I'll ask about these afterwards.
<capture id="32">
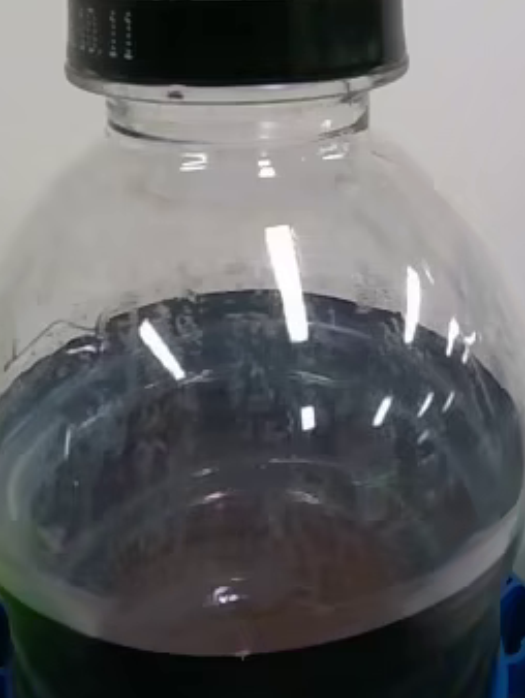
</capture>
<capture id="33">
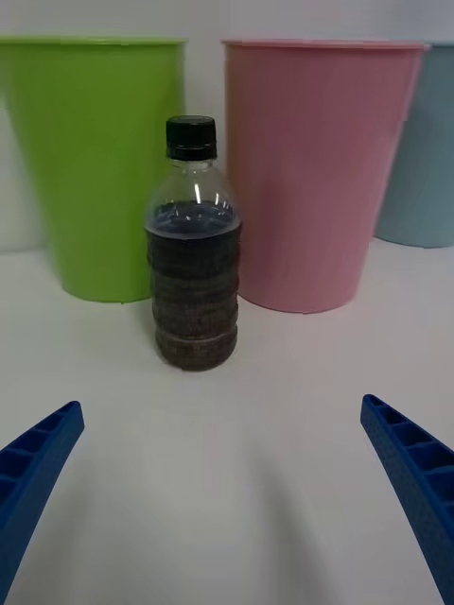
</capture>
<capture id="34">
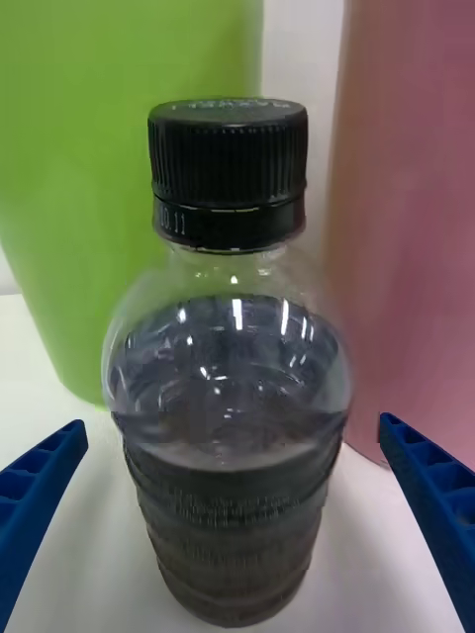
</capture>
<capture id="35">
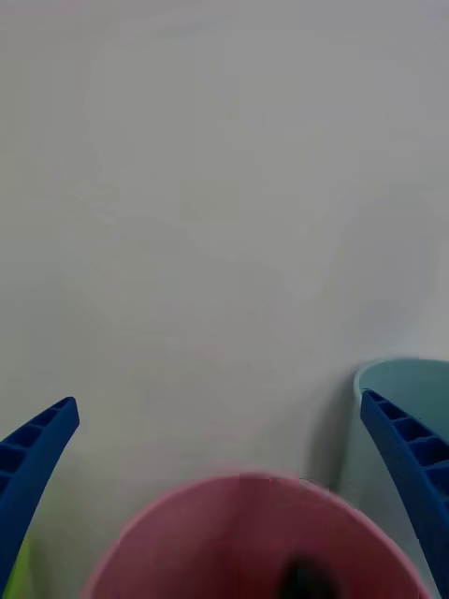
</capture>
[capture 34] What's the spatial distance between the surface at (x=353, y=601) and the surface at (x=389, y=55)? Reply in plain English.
About 0.207 m apart.
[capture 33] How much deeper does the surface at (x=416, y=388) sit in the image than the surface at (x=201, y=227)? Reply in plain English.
by 0.049 m
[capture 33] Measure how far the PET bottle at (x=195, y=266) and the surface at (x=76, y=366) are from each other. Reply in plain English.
Roughly 0.144 m in a straight line.
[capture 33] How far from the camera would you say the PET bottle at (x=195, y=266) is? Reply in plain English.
The PET bottle at (x=195, y=266) sits about 0.245 m away.
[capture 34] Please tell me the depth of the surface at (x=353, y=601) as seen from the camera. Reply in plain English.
That's 0.164 m.
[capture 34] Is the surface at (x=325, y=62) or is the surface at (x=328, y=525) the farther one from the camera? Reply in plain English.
The surface at (x=325, y=62) sits farther back.
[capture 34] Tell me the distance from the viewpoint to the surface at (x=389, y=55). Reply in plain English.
It's 0.121 m away.
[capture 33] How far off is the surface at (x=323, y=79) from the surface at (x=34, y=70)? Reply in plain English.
I get 0.202 m.
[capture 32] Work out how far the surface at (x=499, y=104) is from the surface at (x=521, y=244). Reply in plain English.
~0.059 m
